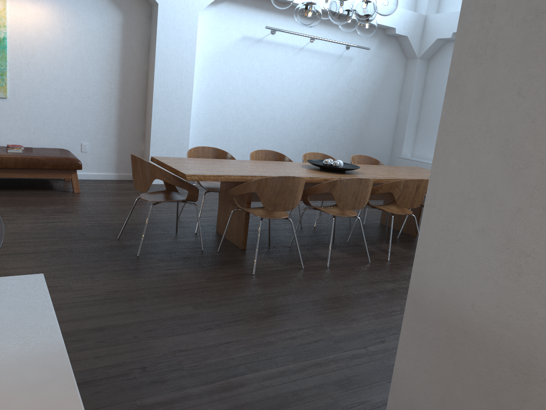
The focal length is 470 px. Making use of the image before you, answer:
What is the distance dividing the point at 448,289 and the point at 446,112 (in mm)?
633

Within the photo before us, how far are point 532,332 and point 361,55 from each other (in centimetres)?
818

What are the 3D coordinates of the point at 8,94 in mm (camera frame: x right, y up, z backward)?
(-3444, 1439, -6151)

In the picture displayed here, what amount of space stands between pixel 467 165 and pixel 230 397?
1.53 metres

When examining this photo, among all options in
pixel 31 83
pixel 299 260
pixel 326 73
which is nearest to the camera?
pixel 299 260

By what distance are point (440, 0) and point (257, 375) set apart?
8895 millimetres

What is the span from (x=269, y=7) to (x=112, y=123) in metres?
3.16

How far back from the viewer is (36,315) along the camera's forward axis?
1113 millimetres

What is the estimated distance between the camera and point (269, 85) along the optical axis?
8075 mm

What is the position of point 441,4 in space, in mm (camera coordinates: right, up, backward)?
(3253, 3882, -9144)

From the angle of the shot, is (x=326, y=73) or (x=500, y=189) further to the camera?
(x=326, y=73)

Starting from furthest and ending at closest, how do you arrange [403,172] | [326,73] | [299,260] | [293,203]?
[326,73]
[403,172]
[299,260]
[293,203]

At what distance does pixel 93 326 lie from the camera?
9.19ft

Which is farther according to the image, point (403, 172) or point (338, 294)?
point (403, 172)

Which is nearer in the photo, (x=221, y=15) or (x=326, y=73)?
(x=221, y=15)

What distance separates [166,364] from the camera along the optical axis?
2.49 meters

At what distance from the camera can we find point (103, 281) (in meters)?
3.45

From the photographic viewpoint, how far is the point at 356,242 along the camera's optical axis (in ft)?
17.2

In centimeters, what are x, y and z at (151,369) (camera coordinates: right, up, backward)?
(-63, -85, -244)

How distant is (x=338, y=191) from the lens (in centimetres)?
427

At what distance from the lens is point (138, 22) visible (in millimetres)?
6755

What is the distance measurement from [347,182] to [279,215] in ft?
2.24

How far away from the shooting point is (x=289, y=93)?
8308 mm
